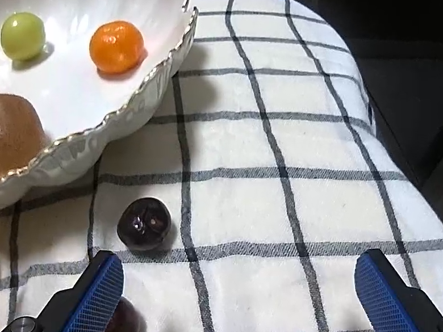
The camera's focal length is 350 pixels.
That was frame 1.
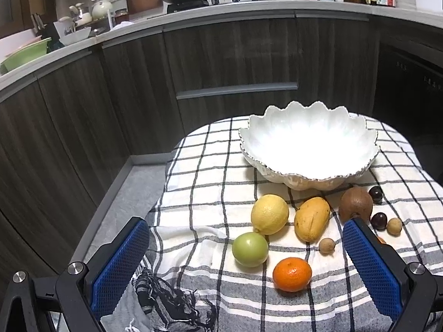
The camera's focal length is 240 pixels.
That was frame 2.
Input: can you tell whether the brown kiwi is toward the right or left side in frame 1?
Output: left
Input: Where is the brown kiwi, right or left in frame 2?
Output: right
